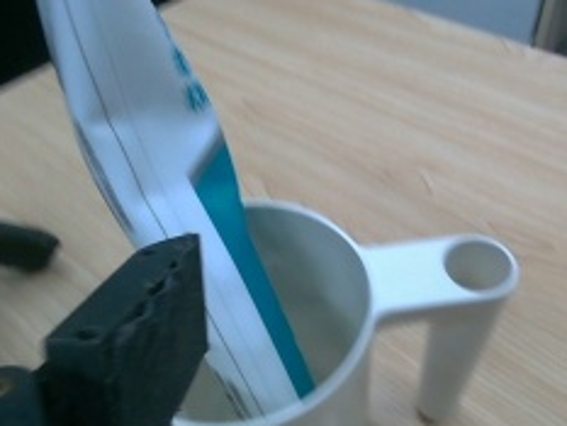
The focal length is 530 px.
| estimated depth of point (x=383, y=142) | 33.9 centimeters |
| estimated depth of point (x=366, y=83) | 38.8 centimeters |
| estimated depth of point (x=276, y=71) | 41.0 centimeters |
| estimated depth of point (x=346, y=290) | 17.2 centimeters |
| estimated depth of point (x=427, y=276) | 14.4 centimeters |
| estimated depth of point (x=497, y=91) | 36.5 centimeters |
